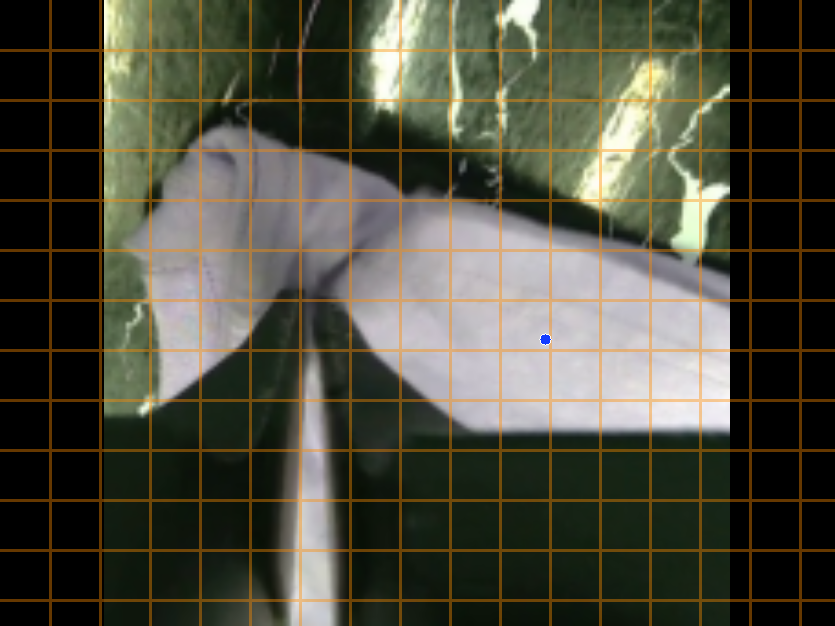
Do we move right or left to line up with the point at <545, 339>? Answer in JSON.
{"result": "right"}

